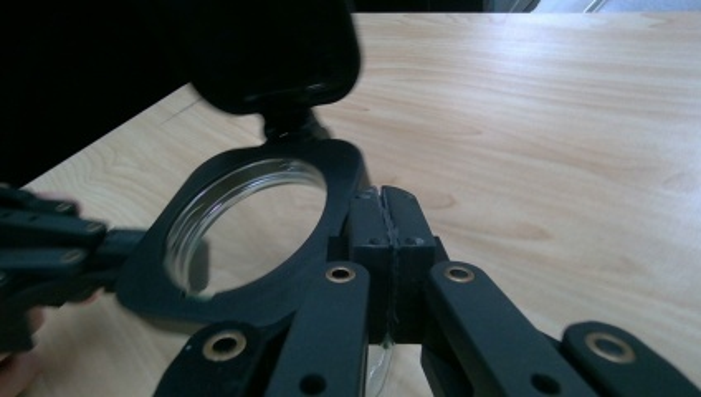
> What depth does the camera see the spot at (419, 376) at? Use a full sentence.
Seen from the camera, the spot at (419, 376) lies at a depth of 14.2cm.
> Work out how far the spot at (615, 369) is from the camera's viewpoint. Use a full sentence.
The spot at (615, 369) appears at a camera distance of 5.0cm.
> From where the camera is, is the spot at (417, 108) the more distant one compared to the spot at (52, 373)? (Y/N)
Y
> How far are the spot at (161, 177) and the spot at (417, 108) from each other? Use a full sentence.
The distance from the spot at (161, 177) to the spot at (417, 108) is 22.9cm.
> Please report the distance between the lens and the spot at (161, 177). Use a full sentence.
The distance between the lens and the spot at (161, 177) is 31.7cm.
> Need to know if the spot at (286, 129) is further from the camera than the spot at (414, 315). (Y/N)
Y
